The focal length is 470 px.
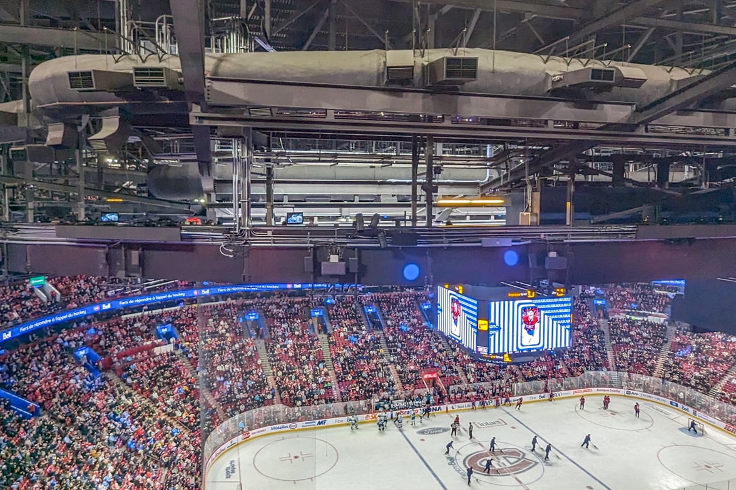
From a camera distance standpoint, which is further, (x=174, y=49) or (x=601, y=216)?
(x=601, y=216)

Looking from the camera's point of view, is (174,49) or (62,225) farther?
(174,49)

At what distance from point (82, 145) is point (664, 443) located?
80.2 feet

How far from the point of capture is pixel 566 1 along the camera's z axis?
6.01m

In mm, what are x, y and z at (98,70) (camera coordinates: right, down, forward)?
(-2655, -1695, 4676)

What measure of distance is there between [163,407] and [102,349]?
18.6 feet

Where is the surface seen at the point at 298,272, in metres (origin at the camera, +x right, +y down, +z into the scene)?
(-1.03, 0.43, 6.87)

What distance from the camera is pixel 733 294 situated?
10920 millimetres

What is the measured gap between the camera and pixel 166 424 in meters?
19.5

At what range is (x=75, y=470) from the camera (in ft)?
50.0

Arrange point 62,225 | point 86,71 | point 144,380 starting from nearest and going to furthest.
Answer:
point 86,71 < point 62,225 < point 144,380

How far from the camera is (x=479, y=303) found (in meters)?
16.4

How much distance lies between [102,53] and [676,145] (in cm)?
800

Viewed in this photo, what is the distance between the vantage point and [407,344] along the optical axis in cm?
2924

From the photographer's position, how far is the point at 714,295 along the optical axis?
11333 millimetres

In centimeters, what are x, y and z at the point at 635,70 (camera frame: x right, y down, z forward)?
(309, -200, 577)

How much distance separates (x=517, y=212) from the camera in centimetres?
1075

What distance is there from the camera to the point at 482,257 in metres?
7.49

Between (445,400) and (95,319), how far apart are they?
19.7 meters

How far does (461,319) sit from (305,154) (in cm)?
1063

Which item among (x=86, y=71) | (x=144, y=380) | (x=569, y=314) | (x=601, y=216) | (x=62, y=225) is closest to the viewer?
(x=86, y=71)

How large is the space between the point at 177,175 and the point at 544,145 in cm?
725

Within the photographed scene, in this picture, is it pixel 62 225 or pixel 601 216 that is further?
pixel 601 216
